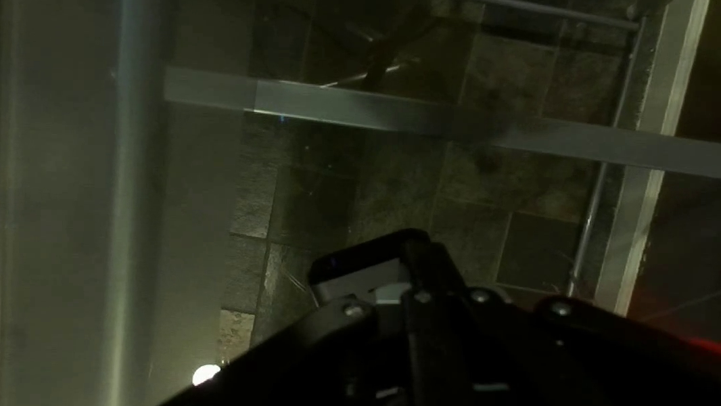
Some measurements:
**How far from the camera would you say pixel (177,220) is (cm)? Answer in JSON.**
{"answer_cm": 22.6}

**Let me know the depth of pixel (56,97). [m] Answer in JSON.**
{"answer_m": 0.202}

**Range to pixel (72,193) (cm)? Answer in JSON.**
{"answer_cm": 21.2}

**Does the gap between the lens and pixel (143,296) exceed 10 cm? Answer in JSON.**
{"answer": true}

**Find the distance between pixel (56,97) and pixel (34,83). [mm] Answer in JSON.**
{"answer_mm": 9}

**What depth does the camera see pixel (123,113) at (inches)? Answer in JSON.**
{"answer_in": 8.3}

